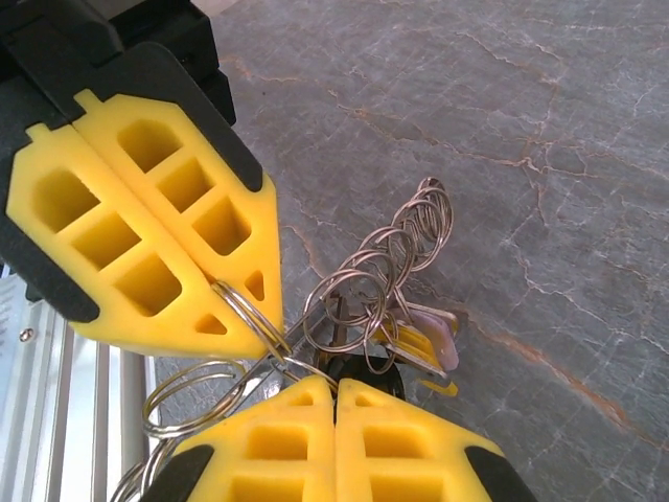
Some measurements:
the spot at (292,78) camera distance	360 mm
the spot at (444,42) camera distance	310 mm
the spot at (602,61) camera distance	243 mm
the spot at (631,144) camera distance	206 mm
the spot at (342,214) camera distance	251 mm
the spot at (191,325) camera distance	85 mm
